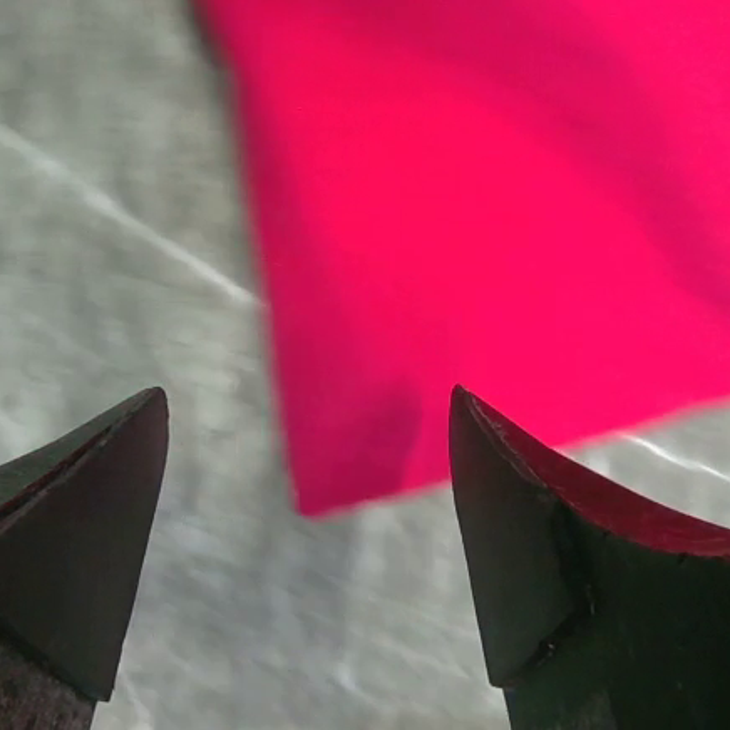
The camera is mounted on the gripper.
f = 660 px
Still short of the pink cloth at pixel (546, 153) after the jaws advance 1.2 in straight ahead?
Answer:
yes
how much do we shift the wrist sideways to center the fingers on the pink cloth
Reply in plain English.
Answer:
2.5 in right.
